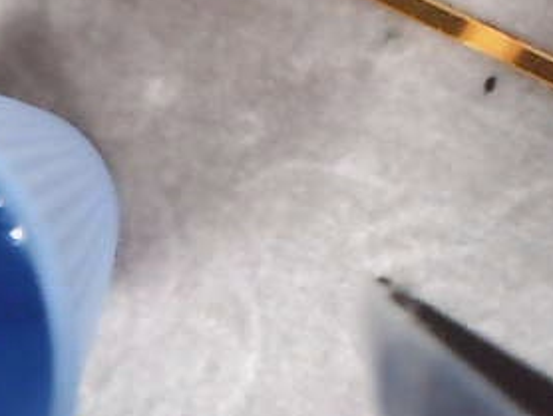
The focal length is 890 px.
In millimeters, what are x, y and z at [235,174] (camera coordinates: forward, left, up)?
(212, 9, 8)

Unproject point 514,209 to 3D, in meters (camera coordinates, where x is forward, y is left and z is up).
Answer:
(0.213, -0.053, 0.000)

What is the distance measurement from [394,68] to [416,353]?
10.1 cm

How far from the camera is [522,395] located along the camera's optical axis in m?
0.104

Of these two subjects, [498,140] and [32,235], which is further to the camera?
[498,140]

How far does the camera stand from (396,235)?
0.703ft

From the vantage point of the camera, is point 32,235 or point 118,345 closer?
point 32,235

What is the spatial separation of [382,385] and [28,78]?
11.9 centimetres

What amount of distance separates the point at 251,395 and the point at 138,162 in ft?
0.203

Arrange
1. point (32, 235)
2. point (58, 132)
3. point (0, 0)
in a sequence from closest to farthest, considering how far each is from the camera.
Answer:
point (32, 235), point (58, 132), point (0, 0)

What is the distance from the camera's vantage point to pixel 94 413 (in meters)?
0.222

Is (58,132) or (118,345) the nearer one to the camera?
(58,132)

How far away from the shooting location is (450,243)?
0.704 ft

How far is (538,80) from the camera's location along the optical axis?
208 mm

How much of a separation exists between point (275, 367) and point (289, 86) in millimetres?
67

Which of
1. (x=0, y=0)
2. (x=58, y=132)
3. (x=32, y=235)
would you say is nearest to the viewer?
(x=32, y=235)

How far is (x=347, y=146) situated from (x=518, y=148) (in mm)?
37

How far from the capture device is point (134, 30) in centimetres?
20.6

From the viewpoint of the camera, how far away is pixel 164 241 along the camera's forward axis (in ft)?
0.704

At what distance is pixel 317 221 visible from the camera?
214 millimetres

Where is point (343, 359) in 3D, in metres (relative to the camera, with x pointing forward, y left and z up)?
(0.219, -0.015, -0.035)

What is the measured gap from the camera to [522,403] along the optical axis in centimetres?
10.2

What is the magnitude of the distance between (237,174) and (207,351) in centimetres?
4.4
